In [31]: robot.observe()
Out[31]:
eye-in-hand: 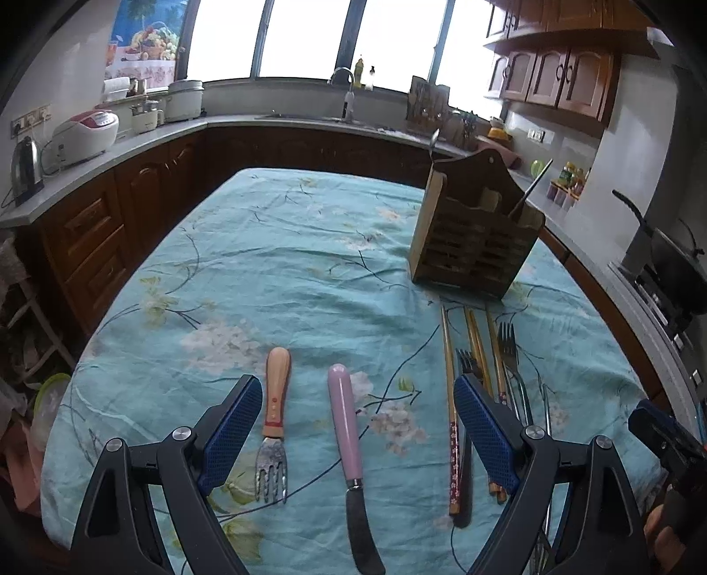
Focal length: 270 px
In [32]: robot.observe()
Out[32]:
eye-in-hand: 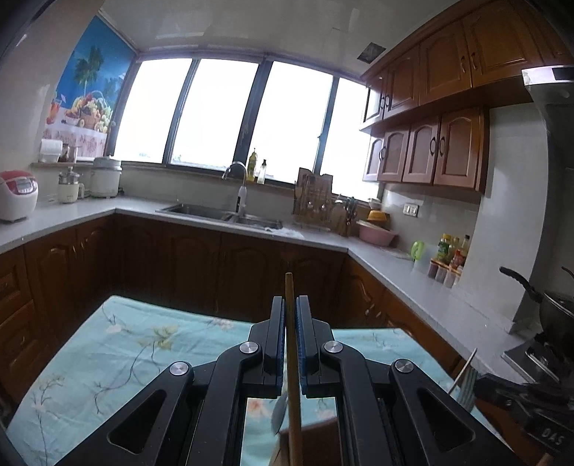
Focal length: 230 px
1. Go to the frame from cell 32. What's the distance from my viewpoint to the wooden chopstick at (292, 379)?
8.2 cm
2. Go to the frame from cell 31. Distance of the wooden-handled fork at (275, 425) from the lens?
17.3 cm
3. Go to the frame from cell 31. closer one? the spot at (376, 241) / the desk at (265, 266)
the desk at (265, 266)
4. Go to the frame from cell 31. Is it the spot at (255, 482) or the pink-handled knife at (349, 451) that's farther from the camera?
the pink-handled knife at (349, 451)
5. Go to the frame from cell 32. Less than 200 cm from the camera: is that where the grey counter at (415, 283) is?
yep
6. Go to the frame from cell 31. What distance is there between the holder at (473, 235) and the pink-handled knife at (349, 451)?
26.3 cm
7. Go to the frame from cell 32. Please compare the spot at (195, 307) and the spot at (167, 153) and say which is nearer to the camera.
the spot at (195, 307)
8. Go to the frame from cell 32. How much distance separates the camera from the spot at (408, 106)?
105.6 cm
